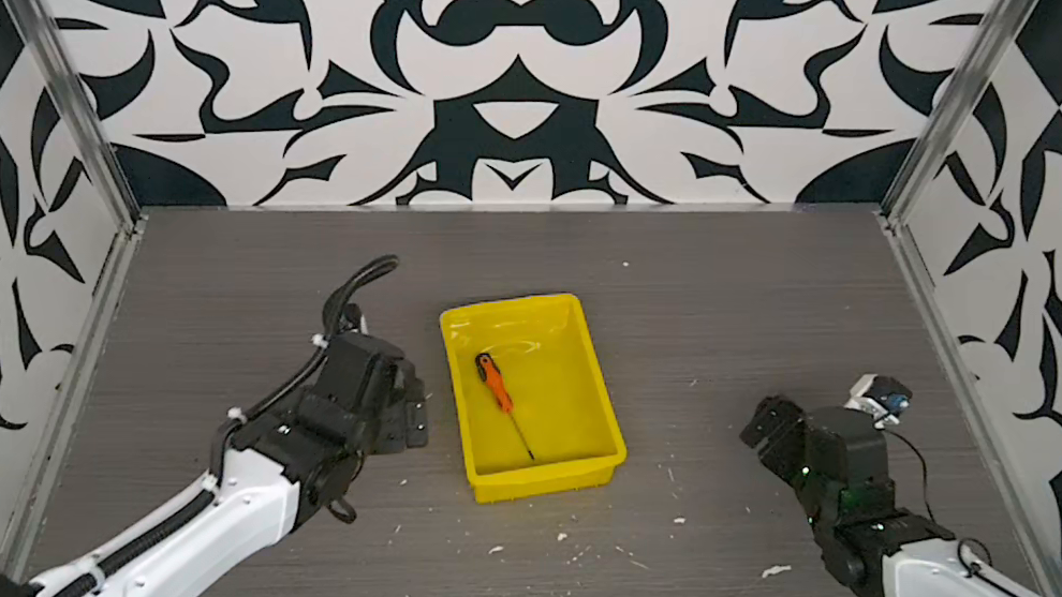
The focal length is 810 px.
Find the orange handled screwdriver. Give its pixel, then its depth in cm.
(484, 366), 103.0 cm
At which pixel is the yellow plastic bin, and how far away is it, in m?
(534, 413), 1.019 m
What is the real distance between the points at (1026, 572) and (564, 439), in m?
0.519
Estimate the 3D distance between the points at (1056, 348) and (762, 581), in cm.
44.6
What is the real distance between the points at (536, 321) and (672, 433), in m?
0.229
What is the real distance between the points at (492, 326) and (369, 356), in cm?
43.8
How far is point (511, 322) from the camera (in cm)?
108.4
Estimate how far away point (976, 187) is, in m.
1.094
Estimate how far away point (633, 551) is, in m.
0.900
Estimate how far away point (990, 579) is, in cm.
56.3
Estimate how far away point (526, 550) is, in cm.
90.2
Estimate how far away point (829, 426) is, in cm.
69.6
